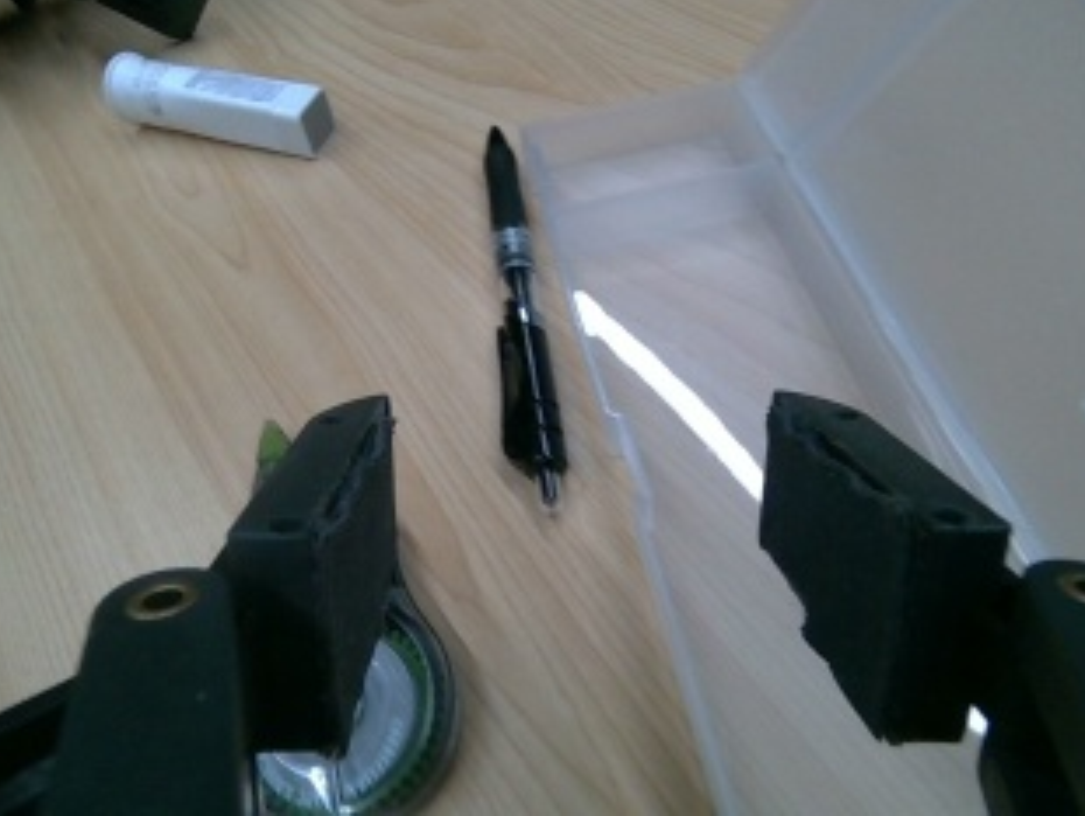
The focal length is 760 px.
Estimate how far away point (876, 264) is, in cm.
20.5
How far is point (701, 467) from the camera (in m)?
0.190
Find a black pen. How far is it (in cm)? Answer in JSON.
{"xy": [530, 400], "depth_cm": 19.9}
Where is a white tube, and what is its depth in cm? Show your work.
Position in the image: (236, 106)
Endpoints: (212, 133), (223, 71)
Apparent size = sqrt((223 - 212)^2 + (133 - 71)^2) = 63 px
True size ≈ 2.3 cm
Distance = focal length * true size / apparent size = 760 * 2.3 / 63 = 27.7 cm
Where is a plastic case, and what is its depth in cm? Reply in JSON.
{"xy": [887, 232], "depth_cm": 20.1}
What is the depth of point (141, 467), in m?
0.212
